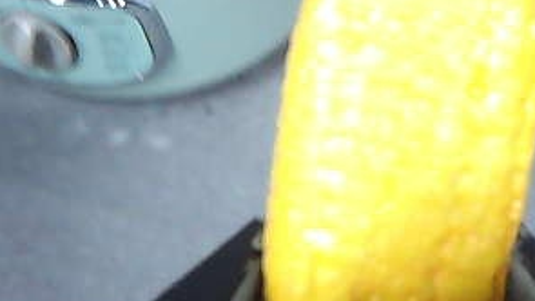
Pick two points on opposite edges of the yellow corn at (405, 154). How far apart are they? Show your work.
Real size ~ 3.3 cm
Edge pixels: (277, 135), (530, 174)
Apparent size = sqrt((530 - 277)**2 + (174 - 135)**2) = 256 px
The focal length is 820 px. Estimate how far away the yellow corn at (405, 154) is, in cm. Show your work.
Distance = focal length * real size / apparent size = 820 * 3.3 / 256 = 10.6 cm
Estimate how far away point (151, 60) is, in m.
0.44
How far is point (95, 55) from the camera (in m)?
0.43
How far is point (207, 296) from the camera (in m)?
0.10
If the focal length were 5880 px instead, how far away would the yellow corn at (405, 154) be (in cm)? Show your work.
Distance = focal length * real size / apparent size = 5880 * 3.3 / 256 = 75.8 cm
